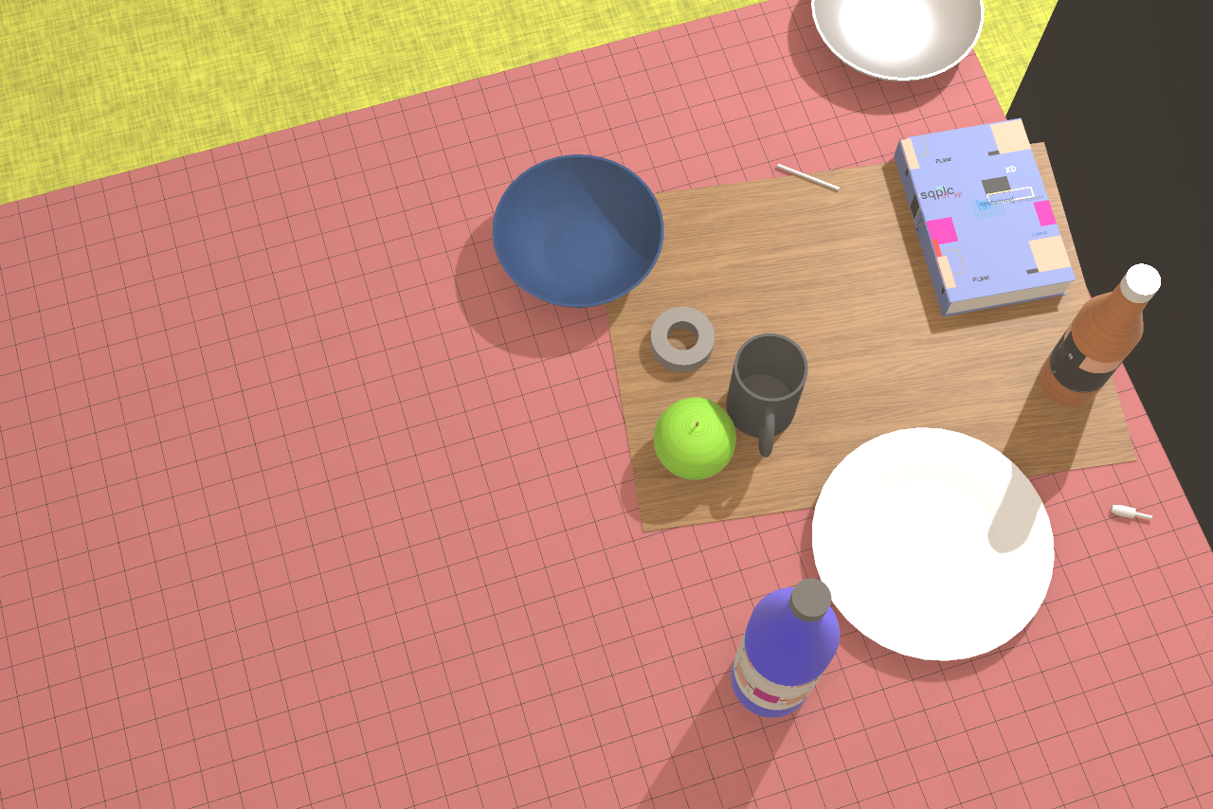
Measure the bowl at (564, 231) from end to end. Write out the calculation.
Actual size ≈ 17.3 cm
Edges: (493, 231), (662, 231)
Apparent size = 662 − 493 = 169 px
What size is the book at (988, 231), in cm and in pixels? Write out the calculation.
Actual size ≈ 19.8 cm
Edges: (958, 129), (1010, 304)
Apparent size = √((1010 − 958)² + (304 − 129)²) = 183 px
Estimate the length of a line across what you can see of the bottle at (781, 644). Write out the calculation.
Actual size ≈ 7.3 cm
Edges: (745, 630), (828, 663)
Apparent size = √((828 − 745)² + (663 − 630)²) = 89 px
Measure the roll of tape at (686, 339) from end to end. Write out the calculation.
Actual size ≈ 6.3 cm
Edges: (651, 339), (714, 339)
Apparent size = 714 − 651 = 63 px
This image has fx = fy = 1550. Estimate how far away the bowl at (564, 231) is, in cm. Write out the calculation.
Depth = focal length × actual size ÷ apparent size = 1550 × 17.3 ÷ 169 = 158.7 cm
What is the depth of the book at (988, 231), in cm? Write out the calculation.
Depth = focal length × actual size ÷ apparent size = 1550 × 19.8 ÷ 183 = 167.7 cm
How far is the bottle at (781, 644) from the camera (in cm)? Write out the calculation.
Depth = focal length × actual size ÷ apparent size = 1550 × 7.3 ÷ 89 = 127.1 cm
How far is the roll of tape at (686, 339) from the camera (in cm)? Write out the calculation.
Depth = focal length × actual size ÷ apparent size = 1550 × 6.3 ÷ 63 = 155.0 cm
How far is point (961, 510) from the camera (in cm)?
151.5
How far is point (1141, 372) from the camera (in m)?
2.03
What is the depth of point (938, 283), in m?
1.59
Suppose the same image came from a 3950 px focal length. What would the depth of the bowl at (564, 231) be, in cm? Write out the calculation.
Depth = focal length × actual size ÷ apparent size = 3950 × 17.3 ÷ 169 = 404.3 cm
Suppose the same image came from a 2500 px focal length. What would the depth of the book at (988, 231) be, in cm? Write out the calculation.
Depth = focal length × actual size ÷ apparent size = 2500 × 19.8 ÷ 183 = 270.5 cm
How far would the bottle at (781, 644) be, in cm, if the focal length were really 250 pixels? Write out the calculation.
Depth = focal length × actual size ÷ apparent size = 250 × 7.3 ÷ 89 = 20.5 cm
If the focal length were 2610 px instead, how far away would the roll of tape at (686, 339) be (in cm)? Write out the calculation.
Depth = focal length × actual size ÷ apparent size = 2610 × 6.3 ÷ 63 = 261.0 cm
